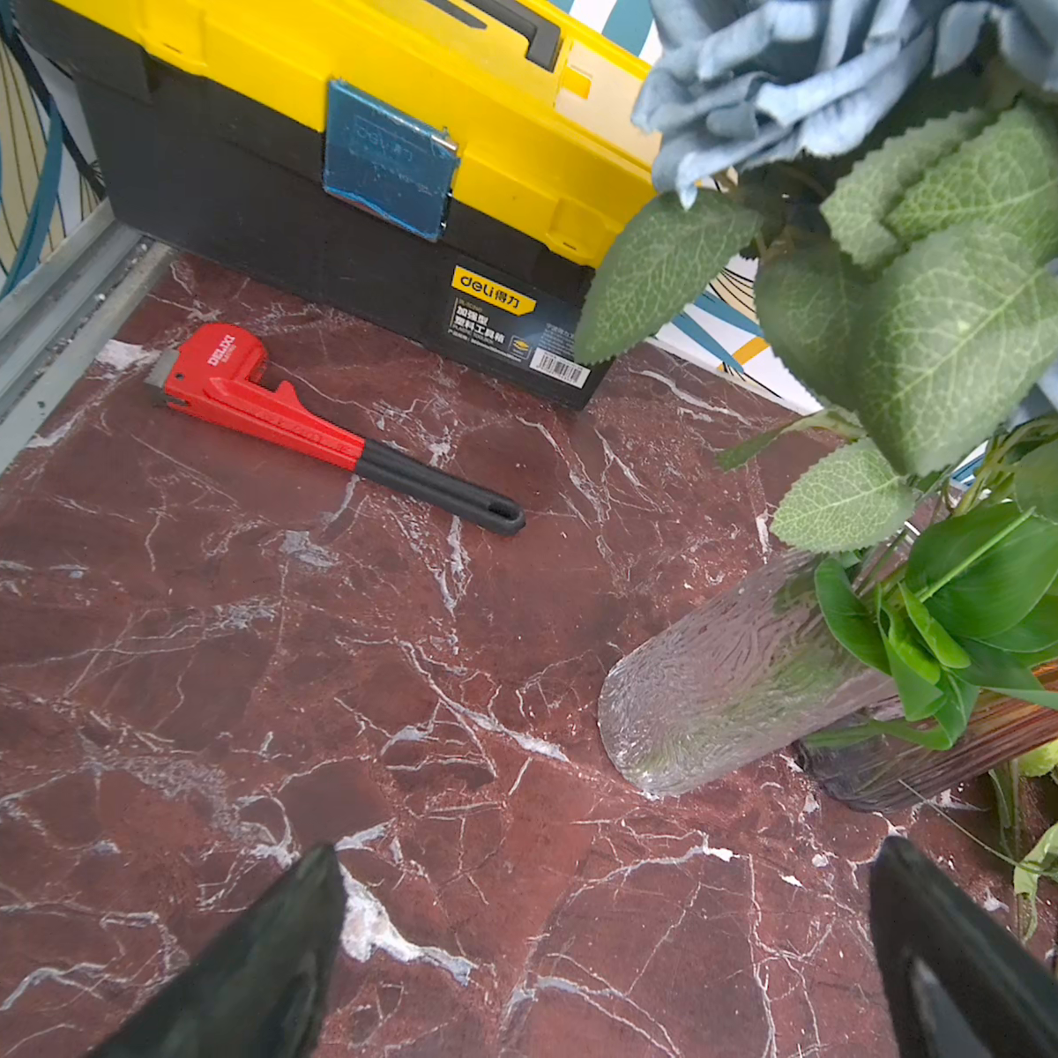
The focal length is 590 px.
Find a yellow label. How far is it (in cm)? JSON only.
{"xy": [465, 280], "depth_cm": 38.6}
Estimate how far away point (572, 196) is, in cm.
33.2
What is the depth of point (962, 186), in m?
0.108
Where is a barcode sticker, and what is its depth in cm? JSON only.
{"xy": [553, 365], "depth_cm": 43.6}
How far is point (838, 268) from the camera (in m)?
0.130
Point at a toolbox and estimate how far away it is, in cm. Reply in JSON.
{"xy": [400, 156], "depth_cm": 31.4}
